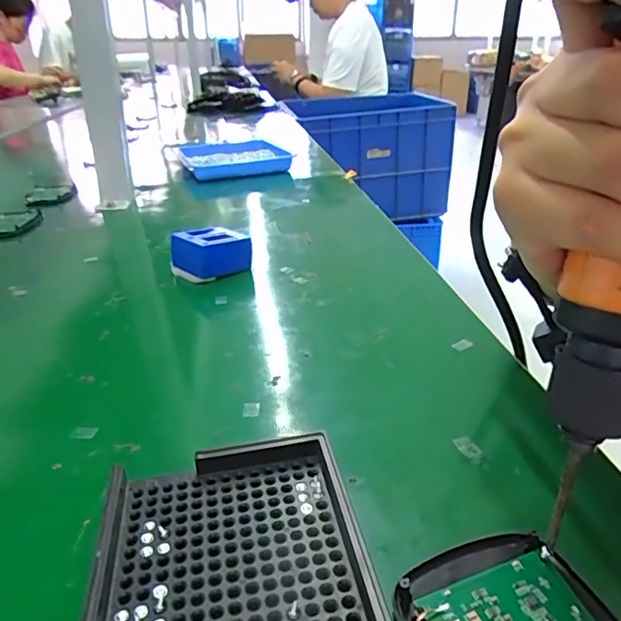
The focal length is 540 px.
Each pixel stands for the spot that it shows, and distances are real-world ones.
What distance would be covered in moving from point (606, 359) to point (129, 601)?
0.561 feet

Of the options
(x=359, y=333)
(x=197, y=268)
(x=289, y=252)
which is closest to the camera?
(x=359, y=333)

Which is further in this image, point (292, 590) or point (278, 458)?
point (278, 458)

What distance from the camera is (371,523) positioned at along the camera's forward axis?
0.722 ft

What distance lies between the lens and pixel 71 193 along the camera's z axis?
79.7cm

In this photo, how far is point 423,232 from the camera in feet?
6.21

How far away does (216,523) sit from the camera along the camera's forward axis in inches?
8.11

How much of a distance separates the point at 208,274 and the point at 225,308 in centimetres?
5.2

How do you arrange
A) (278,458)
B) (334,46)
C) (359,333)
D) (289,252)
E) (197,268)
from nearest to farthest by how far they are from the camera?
(278,458), (359,333), (197,268), (289,252), (334,46)

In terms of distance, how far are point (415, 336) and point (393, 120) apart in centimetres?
156.1

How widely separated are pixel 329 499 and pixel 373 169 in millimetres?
1708

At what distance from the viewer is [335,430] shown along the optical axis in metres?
0.28

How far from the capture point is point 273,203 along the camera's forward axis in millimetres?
673

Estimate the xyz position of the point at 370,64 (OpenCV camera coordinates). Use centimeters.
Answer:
(25.1, -102.2, 225.7)

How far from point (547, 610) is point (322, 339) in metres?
0.21

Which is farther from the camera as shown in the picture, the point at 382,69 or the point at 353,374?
the point at 382,69

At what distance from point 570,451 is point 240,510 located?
0.402 ft

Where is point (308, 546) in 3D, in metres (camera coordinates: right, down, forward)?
(-0.001, 0.085, 0.194)

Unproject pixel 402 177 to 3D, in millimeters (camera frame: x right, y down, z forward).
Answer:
(313, -454, 1851)

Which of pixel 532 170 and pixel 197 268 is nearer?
pixel 532 170

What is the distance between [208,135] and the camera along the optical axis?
1.83m

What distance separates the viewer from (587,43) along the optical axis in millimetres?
151

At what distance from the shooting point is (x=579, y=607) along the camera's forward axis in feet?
0.58
